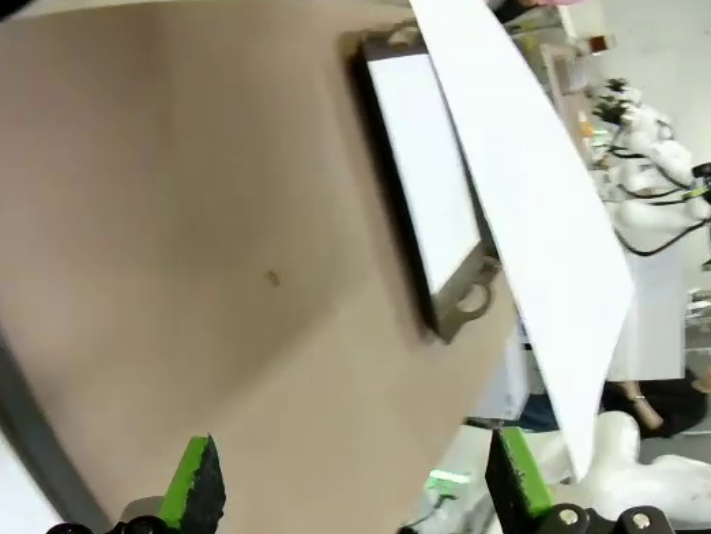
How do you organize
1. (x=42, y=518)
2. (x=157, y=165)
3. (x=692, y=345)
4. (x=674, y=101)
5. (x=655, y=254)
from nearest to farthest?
(x=42, y=518), (x=157, y=165), (x=655, y=254), (x=674, y=101), (x=692, y=345)

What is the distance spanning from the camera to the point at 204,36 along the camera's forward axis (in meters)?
0.354

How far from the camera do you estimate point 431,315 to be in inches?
23.22

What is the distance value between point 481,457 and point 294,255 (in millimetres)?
618

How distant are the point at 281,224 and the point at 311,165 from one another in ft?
0.244

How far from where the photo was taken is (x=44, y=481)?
21.7 centimetres

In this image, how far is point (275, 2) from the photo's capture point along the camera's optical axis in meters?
0.427

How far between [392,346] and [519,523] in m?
0.450

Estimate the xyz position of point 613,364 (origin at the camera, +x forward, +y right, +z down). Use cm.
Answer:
(212.5, 125.2, 45.6)

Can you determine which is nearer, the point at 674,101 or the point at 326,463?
the point at 326,463

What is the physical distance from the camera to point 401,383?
1.834ft

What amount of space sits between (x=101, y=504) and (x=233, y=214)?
0.758ft

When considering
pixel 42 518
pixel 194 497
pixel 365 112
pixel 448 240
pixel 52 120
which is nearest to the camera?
pixel 194 497

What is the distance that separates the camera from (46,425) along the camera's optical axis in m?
0.215

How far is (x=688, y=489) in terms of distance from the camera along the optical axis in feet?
2.119

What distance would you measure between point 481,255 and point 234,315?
1.682ft

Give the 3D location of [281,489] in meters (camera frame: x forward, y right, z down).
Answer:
(0.387, -0.062, 0.190)

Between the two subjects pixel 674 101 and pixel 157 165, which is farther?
pixel 674 101

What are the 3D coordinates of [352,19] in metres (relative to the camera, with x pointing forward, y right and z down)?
(0.533, -0.001, -0.293)

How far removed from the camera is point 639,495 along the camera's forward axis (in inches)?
25.74

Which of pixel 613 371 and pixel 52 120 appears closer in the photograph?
pixel 52 120

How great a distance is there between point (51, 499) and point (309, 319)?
0.266 meters

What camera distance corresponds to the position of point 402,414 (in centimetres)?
55.8
